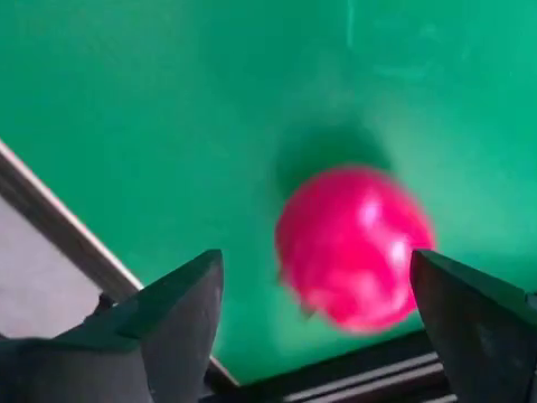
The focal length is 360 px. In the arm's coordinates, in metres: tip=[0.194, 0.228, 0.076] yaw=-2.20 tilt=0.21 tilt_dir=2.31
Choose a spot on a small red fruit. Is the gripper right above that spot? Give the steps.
Small red fruit: pixel (350, 263)
Spot straight below the gripper: (322, 176)
Offset right in the picture: about 0.011 m
Offset up in the picture: about -0.024 m
Picture right, in the arm's axes = (cos(yaw), sin(yaw)) = (cos(-2.20), sin(-2.20)) = (-0.589, -0.808)
Picture up, in the arm's axes = (-sin(yaw), cos(yaw)) = (0.808, -0.589)
Move = offset right * picture right + offset up * picture up = 0.011 * (-0.589, -0.808) + (-0.024) * (0.808, -0.589) = (-0.026, 0.005) m
New position = tip + move = (0.194, 0.228) + (-0.026, 0.005) = (0.168, 0.233) m
Distance to move = sqrt((-0.026)^2 + 0.005^2) = 0.026 m
Lined up (within 0.02 m)? 0.026 >= 0.02, so no
